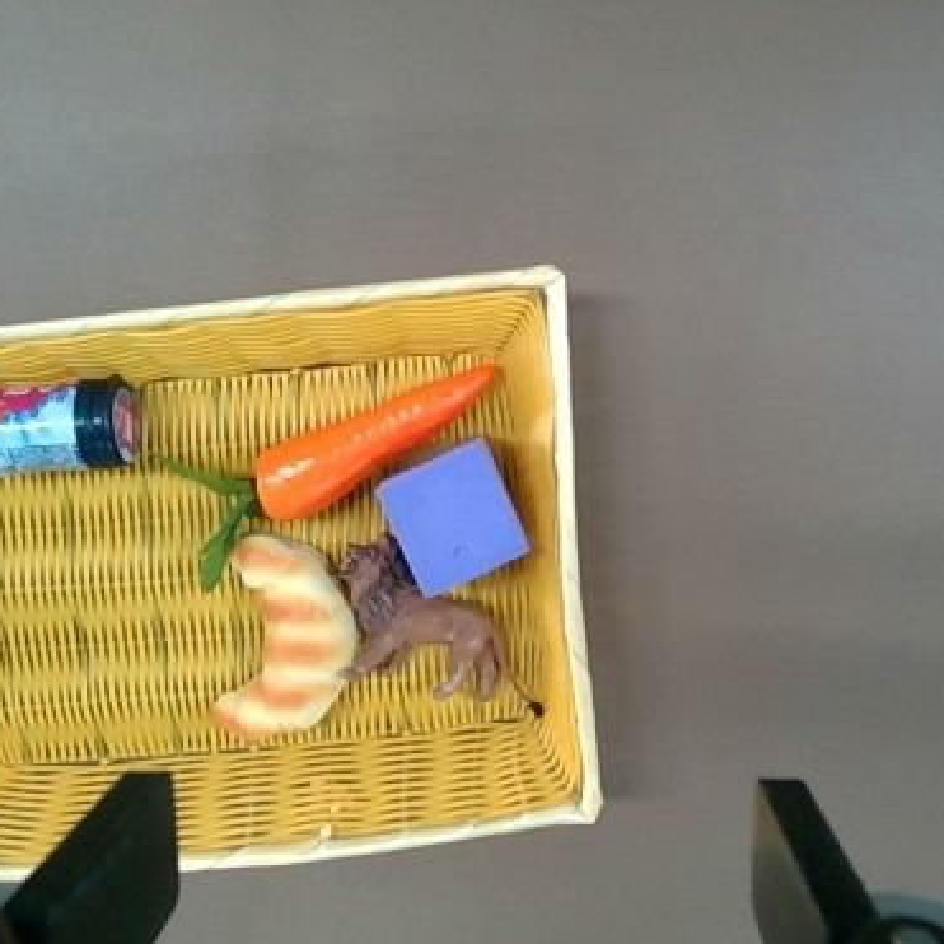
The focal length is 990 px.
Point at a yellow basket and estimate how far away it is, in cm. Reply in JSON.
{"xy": [34, 647], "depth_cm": 55.5}
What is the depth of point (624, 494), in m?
0.563
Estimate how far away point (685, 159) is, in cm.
54.4
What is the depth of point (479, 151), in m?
0.540
